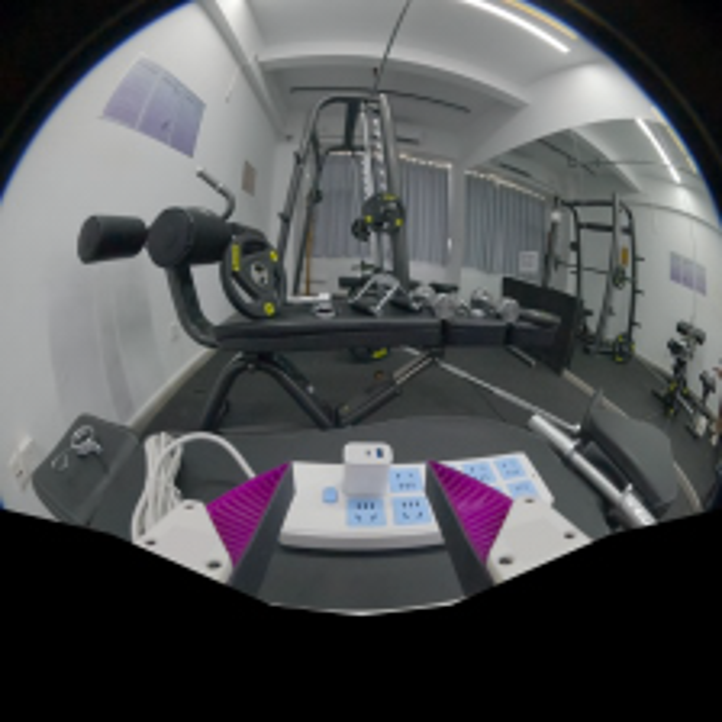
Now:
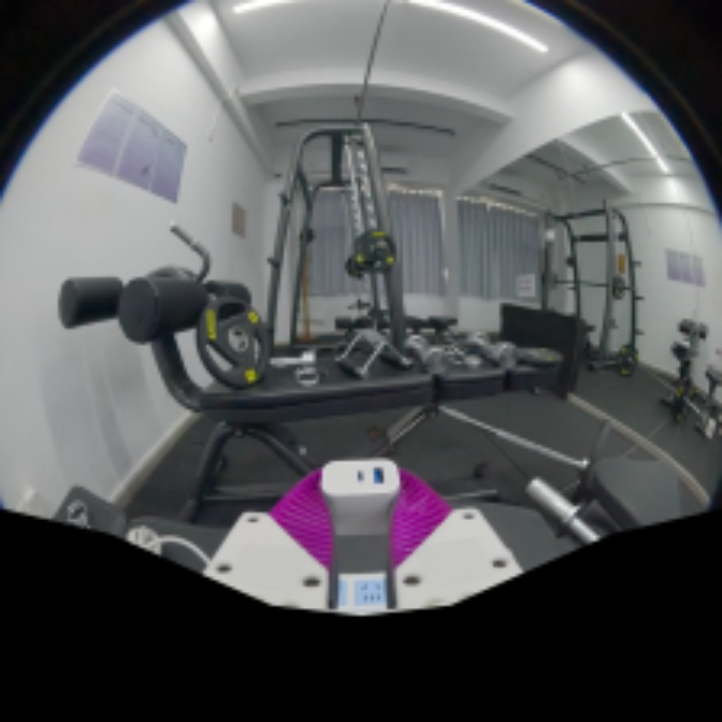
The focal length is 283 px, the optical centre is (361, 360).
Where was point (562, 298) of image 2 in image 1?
[563, 280]
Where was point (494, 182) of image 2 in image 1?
[504, 161]
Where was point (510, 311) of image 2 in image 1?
[511, 284]
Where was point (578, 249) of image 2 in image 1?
[583, 236]
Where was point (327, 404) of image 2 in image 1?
[342, 336]
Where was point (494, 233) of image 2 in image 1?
[501, 210]
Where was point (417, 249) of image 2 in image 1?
[423, 218]
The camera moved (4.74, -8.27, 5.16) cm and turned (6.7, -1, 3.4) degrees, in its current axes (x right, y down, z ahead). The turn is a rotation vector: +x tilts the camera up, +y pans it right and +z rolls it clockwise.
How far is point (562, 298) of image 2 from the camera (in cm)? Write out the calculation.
Match in image 1: (563, 280)
Lens distortion: too large to triangulate
Depth ≈ 430.2 cm
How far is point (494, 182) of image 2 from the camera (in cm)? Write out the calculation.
Match in image 1: (504, 161)
Lens distortion: too large to triangulate
Depth ≈ 366.7 cm
